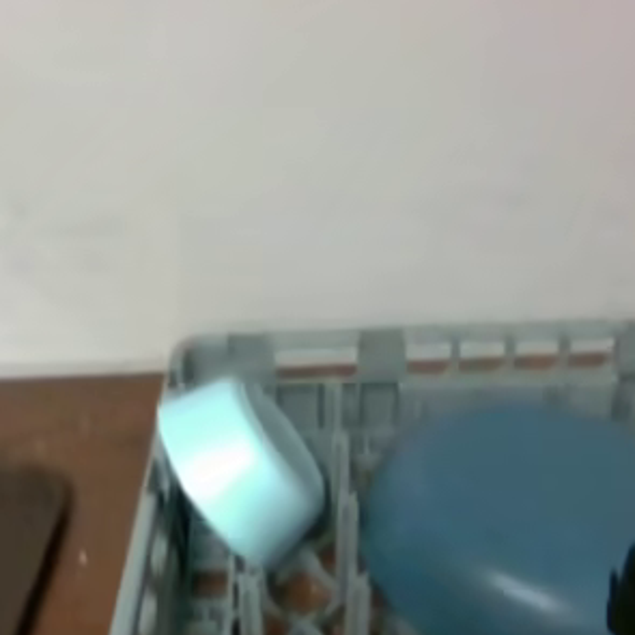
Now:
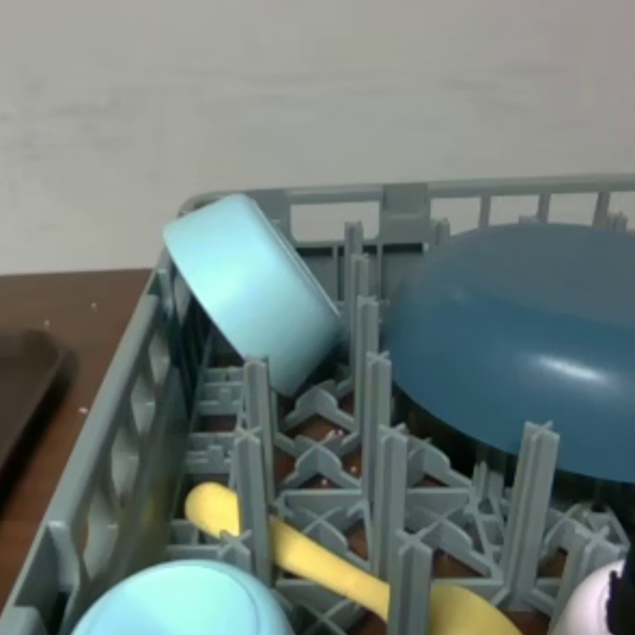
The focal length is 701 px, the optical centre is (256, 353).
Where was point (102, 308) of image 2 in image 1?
[92, 429]
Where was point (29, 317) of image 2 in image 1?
[23, 435]
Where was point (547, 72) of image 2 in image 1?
[515, 202]
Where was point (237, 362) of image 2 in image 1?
hidden
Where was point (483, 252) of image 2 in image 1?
[451, 441]
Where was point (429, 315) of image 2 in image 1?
[403, 519]
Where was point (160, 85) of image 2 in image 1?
[146, 212]
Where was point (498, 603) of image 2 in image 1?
out of view
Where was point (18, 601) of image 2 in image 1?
out of view
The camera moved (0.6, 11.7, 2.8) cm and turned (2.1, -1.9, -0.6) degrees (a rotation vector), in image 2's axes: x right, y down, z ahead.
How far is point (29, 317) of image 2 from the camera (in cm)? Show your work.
Match in image 1: (23, 435)
Lens distortion: small
Without the rotation = (23, 435) rotated by (-2.1, 1.9, 0.6) degrees = (47, 458)
Disparity in y = 458 − 317 = 141 px
Pixels from centre = 458 − 353 = 105 px
Depth = (focal length × move down − pixels from centre × move ahead) ÷ disparity = (701 × 11.7 − 105 × 2.8) ÷ 141 = (8201.7 − 294) ÷ 141 = 7907.7 ÷ 141 = 56.1 cm
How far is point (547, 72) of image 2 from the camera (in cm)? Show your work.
Match in image 1: (515, 202)
Lens distortion: small
Without the rotation = (515, 202) rotated by (-2.1, 1.9, 0.6) degrees = (541, 230)
Disparity in y = 230 − 72 = 158 px
Pixels from centre = 230 − 353 = -123 px
Depth = (focal length × move down − pixels from centre × move ahead) ÷ disparity = (701 × 11.7 − (-123) × 2.8) ÷ 158 = (8201.7 − (-344.4)) ÷ 158 = 8546.1 ÷ 158 = 54.1 cm
